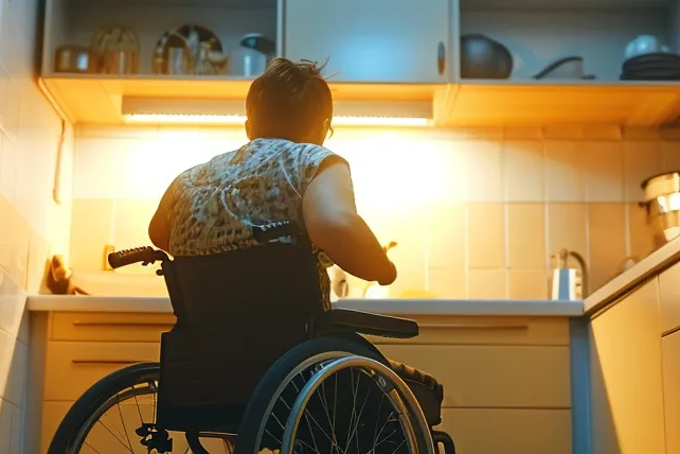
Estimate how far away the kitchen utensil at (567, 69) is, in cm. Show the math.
Opposite edges: (531, 76), (596, 77)
Physical size ≈ 19.0 cm
Size in the image = √((596 − 531)² + (77 − 76)²) = 65 px
Focal length ≈ 1220 px
Depth = focal length × physical size / size in the image = 1220 × 19.0 / 65 = 356.6 cm
